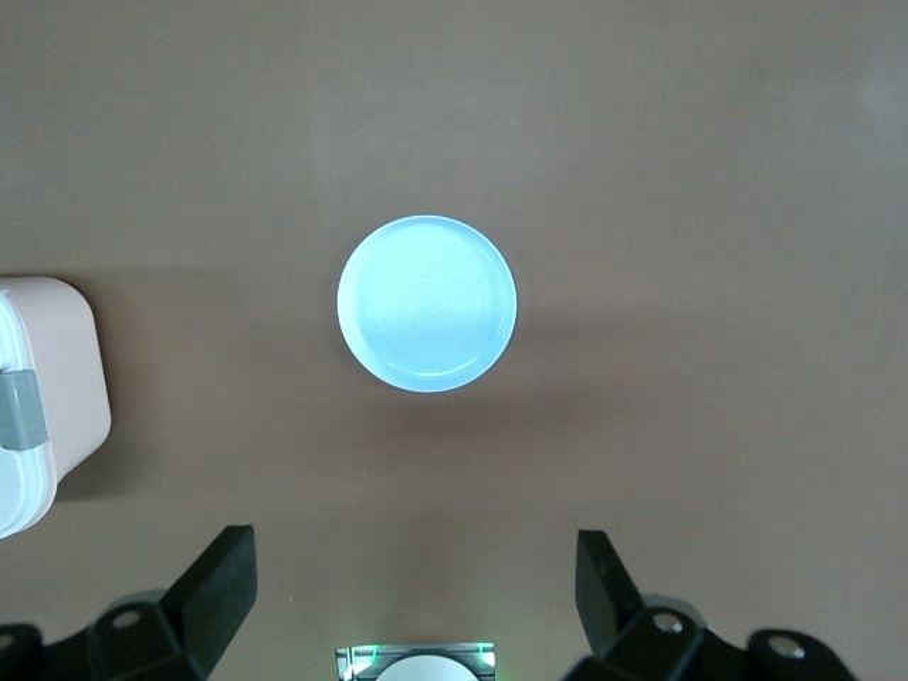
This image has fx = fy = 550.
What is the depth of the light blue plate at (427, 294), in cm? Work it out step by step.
Physical size ~ 18.4 cm
Opposite edges: (338, 304), (515, 304)
Size in the image = 515 - 338 = 177 px
Distance from the camera = focal length * physical size / size in the image = 550 * 18.4 / 177 = 57.2 cm
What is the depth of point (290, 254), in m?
0.571
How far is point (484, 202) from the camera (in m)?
0.563
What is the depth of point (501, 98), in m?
0.541
